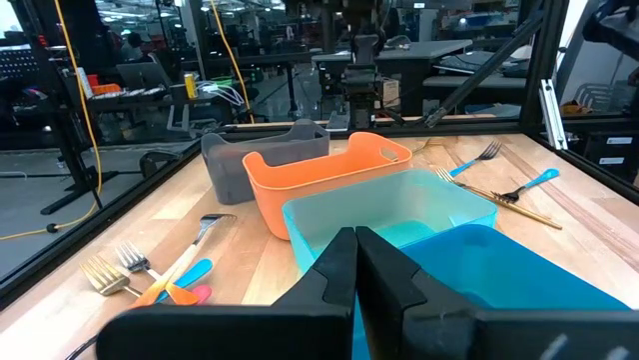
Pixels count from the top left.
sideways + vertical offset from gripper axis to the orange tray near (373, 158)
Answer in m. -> 0.064 m right; 0.073 m down
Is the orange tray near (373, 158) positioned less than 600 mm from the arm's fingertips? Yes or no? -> Yes
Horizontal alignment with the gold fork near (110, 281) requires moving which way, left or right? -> Left
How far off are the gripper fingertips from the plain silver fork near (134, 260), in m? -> Approx. 0.350 m
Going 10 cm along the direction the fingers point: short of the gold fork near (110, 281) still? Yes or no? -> Yes
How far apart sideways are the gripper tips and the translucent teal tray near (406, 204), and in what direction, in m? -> 0.095 m right
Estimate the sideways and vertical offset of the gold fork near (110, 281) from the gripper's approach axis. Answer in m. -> 0.234 m left; 0.157 m down
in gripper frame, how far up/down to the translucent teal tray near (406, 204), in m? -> 0.109 m down
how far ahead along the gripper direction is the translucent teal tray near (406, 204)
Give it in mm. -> Approx. 278 mm
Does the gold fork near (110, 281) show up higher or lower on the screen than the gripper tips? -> Lower
